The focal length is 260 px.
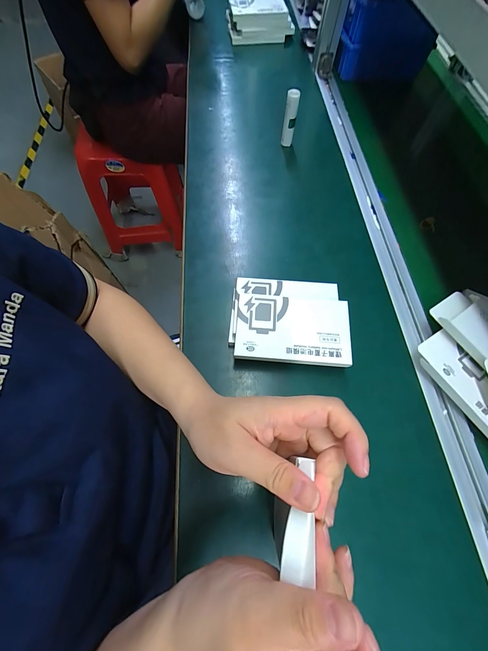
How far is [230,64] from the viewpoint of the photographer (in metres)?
0.617

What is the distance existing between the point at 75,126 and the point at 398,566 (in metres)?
1.837

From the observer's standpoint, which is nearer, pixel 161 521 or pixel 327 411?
pixel 327 411

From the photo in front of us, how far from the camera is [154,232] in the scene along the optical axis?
1144 mm

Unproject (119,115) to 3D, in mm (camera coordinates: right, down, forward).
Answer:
(-346, -584, 728)

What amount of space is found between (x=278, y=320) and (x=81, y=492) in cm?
24.2

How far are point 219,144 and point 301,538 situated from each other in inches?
23.65

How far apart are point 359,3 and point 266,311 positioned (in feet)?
2.181

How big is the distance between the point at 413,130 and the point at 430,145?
0.253ft

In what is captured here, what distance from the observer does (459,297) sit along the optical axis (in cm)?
35.0

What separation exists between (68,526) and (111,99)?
0.939 meters

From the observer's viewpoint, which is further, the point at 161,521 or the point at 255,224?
the point at 255,224

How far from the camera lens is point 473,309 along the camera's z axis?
0.330 metres

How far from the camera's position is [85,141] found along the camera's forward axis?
854 millimetres

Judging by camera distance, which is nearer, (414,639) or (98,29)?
(414,639)

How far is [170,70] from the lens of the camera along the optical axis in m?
0.848

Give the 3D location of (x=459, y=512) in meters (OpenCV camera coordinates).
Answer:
(0.223, 0.194, 0.272)

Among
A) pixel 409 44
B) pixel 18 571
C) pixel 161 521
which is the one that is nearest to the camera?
pixel 18 571

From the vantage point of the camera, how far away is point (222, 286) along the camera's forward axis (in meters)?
0.381

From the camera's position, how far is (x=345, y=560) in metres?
0.165

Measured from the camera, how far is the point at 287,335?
1.013 feet

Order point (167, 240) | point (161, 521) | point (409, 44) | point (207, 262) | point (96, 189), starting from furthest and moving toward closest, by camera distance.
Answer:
point (167, 240) > point (96, 189) > point (409, 44) > point (207, 262) > point (161, 521)

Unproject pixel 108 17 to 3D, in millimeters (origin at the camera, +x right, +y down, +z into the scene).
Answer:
(-279, -632, 537)
